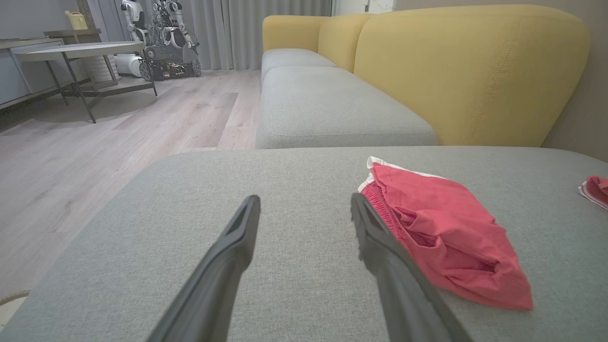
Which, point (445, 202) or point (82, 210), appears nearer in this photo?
point (445, 202)

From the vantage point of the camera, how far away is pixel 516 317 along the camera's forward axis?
0.211 meters

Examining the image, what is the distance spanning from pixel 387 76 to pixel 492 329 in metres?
1.123

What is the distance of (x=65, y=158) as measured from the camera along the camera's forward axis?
1156 mm

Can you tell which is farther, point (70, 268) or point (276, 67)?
point (276, 67)

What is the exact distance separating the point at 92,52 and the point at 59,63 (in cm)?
85.8

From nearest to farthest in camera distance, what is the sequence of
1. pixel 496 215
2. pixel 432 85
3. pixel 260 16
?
1. pixel 496 215
2. pixel 432 85
3. pixel 260 16

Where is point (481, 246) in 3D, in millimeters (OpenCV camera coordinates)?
(155, 57, 198)

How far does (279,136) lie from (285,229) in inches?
16.28

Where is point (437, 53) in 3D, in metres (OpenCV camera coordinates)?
(0.449, -0.430, 0.763)

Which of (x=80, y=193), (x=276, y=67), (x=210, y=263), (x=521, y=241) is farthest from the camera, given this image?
(x=276, y=67)

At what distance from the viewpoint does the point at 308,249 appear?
26.7cm

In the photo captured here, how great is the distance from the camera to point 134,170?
3.532ft

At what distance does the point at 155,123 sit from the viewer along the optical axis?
1.584 meters

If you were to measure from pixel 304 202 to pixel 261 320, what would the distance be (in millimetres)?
162

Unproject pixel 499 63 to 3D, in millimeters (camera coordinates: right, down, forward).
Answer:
(502, -302, 573)

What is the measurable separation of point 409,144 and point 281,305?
0.626 metres

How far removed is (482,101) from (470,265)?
621 mm

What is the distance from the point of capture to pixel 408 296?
6.1cm

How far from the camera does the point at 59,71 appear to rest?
1.886 m

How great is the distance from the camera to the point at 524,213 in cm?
31.7

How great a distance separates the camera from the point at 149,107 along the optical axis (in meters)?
1.878

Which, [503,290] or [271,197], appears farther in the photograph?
[271,197]
